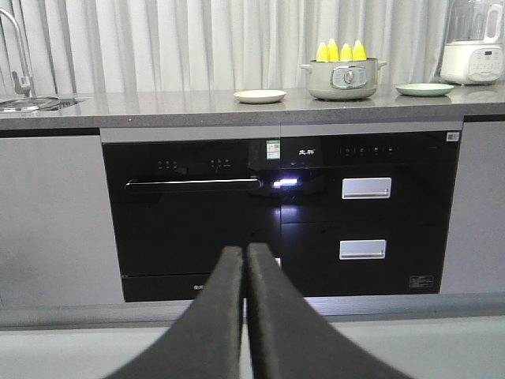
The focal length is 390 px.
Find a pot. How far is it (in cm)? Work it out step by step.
Position in the image: (334, 80)
Opposite edges: (343, 61), (344, 98)
Apparent span = √((344 - 343)² + (98 - 61)²) = 37 px
Actual span ≈ 12.2 cm
Depth = focal length × actual span / apparent span = 390 × 12.2 / 37 = 128.6 cm
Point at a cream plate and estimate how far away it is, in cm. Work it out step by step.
Position in the image: (256, 98)
Opposite edges: (234, 96), (283, 96)
Apparent span = 283 - 234 = 49 px
Actual span ≈ 17.5 cm
Depth = focal length × actual span / apparent span = 390 × 17.5 / 49 = 139.3 cm
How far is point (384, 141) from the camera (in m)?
1.292
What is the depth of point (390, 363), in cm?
131.5
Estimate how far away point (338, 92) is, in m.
1.337
